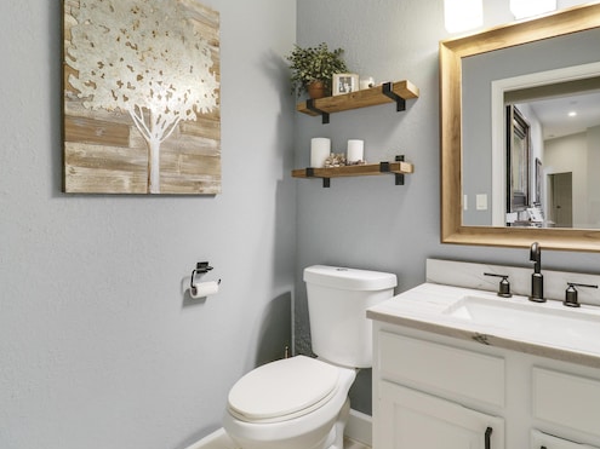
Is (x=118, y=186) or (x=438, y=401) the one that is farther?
(x=118, y=186)

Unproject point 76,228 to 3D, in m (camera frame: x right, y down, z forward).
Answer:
(-0.75, 0.01, 1.31)

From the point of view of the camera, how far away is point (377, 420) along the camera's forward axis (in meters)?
1.22

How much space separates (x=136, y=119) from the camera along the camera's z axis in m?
1.41

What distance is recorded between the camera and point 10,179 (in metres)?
1.17

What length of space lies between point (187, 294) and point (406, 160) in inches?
44.8

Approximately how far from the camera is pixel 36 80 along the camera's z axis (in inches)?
47.2

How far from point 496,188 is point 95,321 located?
1.59 m

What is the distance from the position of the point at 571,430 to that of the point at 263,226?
1446 mm

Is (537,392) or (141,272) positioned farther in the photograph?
(141,272)

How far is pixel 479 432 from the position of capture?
3.35 feet

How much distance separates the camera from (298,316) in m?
2.13

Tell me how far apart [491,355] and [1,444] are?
145cm

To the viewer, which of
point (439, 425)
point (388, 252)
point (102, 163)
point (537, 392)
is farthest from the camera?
point (388, 252)

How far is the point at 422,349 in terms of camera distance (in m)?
1.12

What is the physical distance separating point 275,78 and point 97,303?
4.46 ft

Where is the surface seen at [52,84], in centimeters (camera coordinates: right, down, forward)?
(-80, -46, 123)

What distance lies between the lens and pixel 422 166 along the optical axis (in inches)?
64.2

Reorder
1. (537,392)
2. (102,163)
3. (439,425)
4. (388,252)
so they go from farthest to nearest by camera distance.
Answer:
1. (388,252)
2. (102,163)
3. (439,425)
4. (537,392)

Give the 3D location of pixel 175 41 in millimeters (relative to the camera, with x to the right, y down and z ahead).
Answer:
(-500, -740, 1503)

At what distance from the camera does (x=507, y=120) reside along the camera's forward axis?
4.69 feet

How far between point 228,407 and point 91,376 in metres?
0.49
